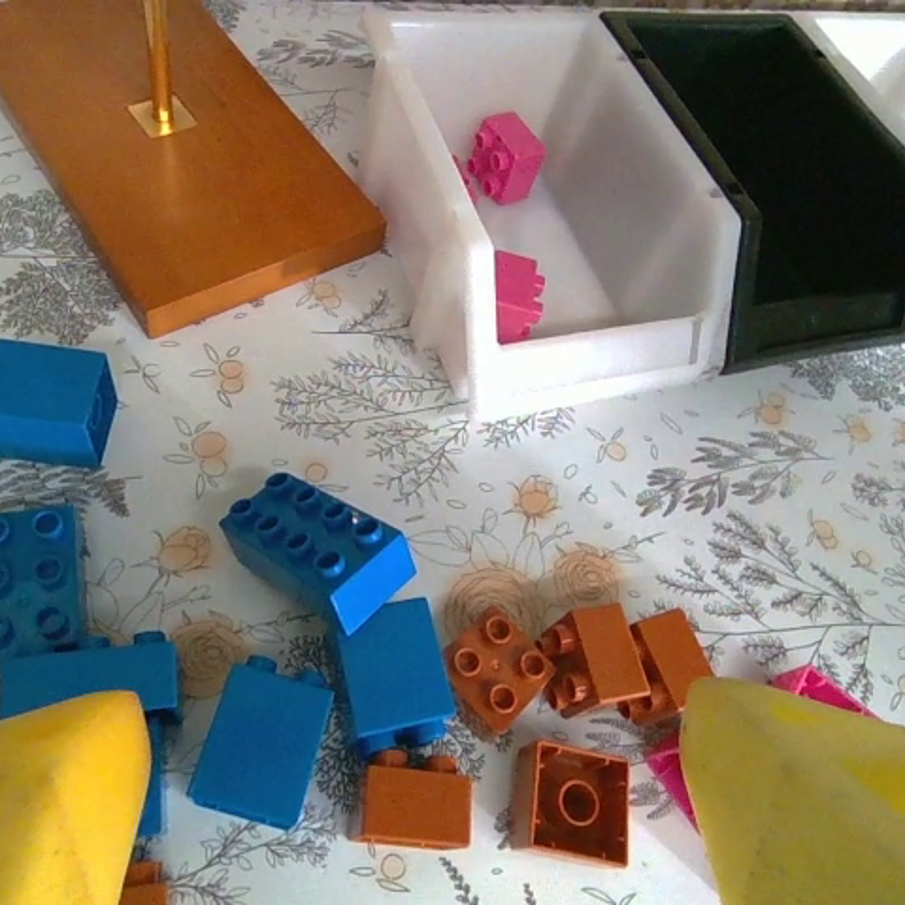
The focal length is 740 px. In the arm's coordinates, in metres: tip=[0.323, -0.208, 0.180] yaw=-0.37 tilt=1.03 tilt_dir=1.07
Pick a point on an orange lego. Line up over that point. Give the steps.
Orange lego: at (589, 645)
Where the gripper would land: (305, 838)
Gap right in the image ≈ 0.087 m
Gap up in the image ≈ 0.055 m
Image right, in the arm's axes = (cos(yaw), sin(yaw)) = (cos(-0.37), sin(-0.37)) = (0.932, -0.362)
Image up, in the arm's axes = (-sin(yaw), cos(yaw)) = (0.362, 0.932)
Move = gap right × image right + gap up × image up = 0.087 × (0.932, -0.362) + 0.055 × (0.362, 0.932) = (0.101, 0.020) m
Target = tip + move = (0.323, -0.208) + (0.101, 0.020) = (0.424, -0.188) m
Distance to move = √(0.101² + 0.020²) = 0.103 m
Already lined up (within 0.02 m)? 0.103 ≥ 0.02, so no
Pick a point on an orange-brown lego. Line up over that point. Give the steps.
Orange-brown lego: at (572, 790)
Where the gripper would land: (305, 838)
Gap right in the image ≈ 0.082 m
Gap up in the image ≈ 0.013 m
Image right, in the arm's axes = (cos(yaw), sin(yaw)) = (cos(-0.37), sin(-0.37)) = (0.932, -0.362)
Image up, in the arm's axes = (-sin(yaw), cos(yaw)) = (0.362, 0.932)
Move = gap right × image right + gap up × image up = 0.082 × (0.932, -0.362) + 0.013 × (0.362, 0.932) = (0.081, -0.018) m
Target = tip + move = (0.323, -0.208) + (0.081, -0.018) = (0.404, -0.226) m
Distance to move = √(0.081² + (-0.018)²) = 0.083 m
Already lined up (within 0.02 m)? 0.083 ≥ 0.02, so no
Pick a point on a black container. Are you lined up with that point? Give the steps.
Black container: at (843, 215)
Where the gripper would land: (305, 838)
Gap right in the image ≈ 0.250 m
Gap up in the image ≈ 0.278 m
Image right, in the arm's axes = (cos(yaw), sin(yaw)) = (cos(-0.37), sin(-0.37)) = (0.932, -0.362)
Image up, in the arm's axes = (-sin(yaw), cos(yaw)) = (0.362, 0.932)
Move = gap right × image right + gap up × image up = 0.250 × (0.932, -0.362) + 0.278 × (0.362, 0.932) = (0.334, 0.169) m
Target = tip + move = (0.323, -0.208) + (0.334, 0.169) = (0.657, -0.039) m
Distance to move = √(0.334² + 0.169²) = 0.374 m
Lined up (within 0.02 m)? 0.374 ≥ 0.02, so no
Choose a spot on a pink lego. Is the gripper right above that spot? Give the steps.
Pink lego: at (510, 155)
Where the gripper would land: (305, 838)
Gap right in the image ≈ 0.078 m
Gap up in the image ≈ 0.297 m
Image right, in the arm's axes = (cos(yaw), sin(yaw)) = (cos(-0.37), sin(-0.37)) = (0.932, -0.362)
Image up, in the arm's axes = (-sin(yaw), cos(yaw)) = (0.362, 0.932)
Move = gap right × image right + gap up × image up = 0.078 × (0.932, -0.362) + 0.297 × (0.362, 0.932) = (0.180, 0.249) m
Target = tip + move = (0.323, -0.208) + (0.180, 0.249) = (0.503, 0.041) m
Distance to move = √(0.180² + 0.249²) = 0.307 m
Lined up (within 0.02 m)? 0.307 ≥ 0.02, so no
